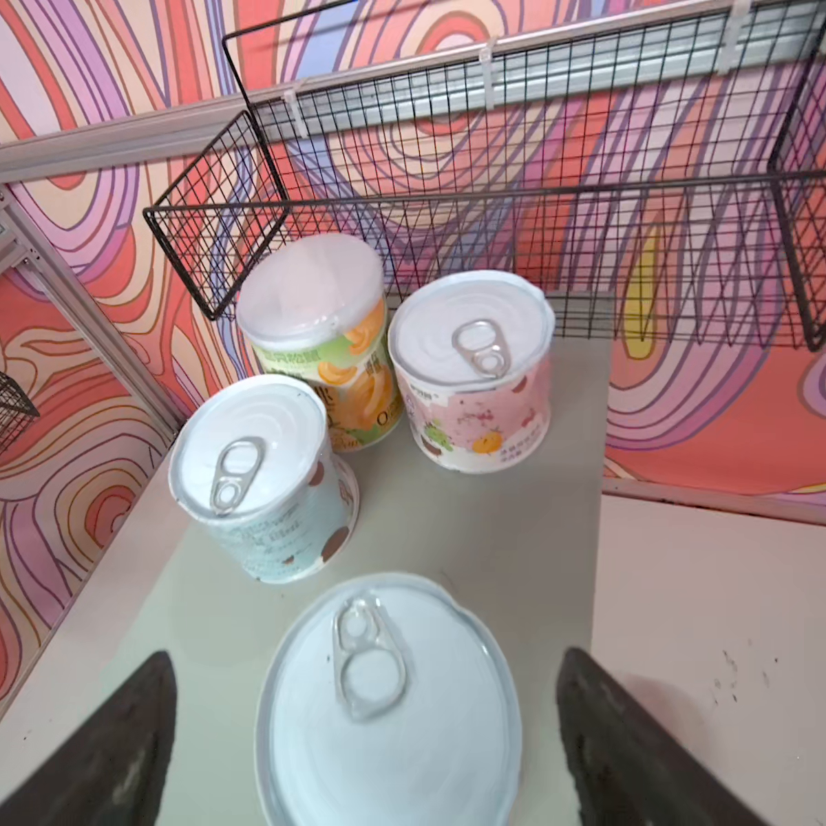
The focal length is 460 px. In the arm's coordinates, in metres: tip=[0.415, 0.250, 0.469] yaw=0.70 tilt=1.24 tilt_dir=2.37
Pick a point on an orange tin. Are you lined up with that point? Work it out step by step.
Orange tin: at (390, 707)
Where the gripper would land, going straight down: (399, 729)
Error right in the picture ≈ -0.002 m
Error up in the picture ≈ 0.006 m
Picture right, in the arm's axes = (cos(yaw), sin(yaw)) = (cos(0.70), sin(0.70)) = (0.765, 0.644)
Picture up, in the arm's axes = (-sin(yaw), cos(yaw)) = (-0.644, 0.765)
Move = error right · picture right + error up · picture up = -0.002 · (0.765, 0.644) + 0.006 · (-0.644, 0.765) = (-0.005, 0.003) m
Target = tip + move = (0.415, 0.250) + (-0.005, 0.003) = (0.410, 0.253) m
Distance to move = √((-0.005)² + 0.003²) = 0.006 m
Lined up (within 0.02 m)? 0.006 < 0.02, so yes
